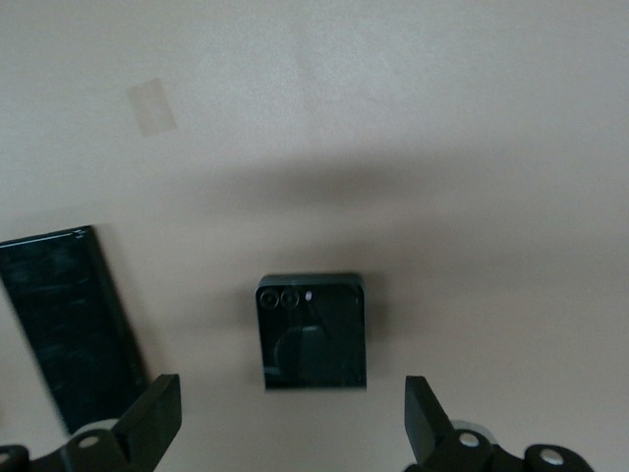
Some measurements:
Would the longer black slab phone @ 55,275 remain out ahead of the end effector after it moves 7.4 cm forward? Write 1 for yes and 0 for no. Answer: 1
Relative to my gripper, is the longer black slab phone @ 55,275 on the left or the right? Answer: left
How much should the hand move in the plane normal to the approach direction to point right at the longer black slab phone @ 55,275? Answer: 16.6 cm to the left, then 3.0 cm up
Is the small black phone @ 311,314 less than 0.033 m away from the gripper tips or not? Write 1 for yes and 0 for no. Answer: 0
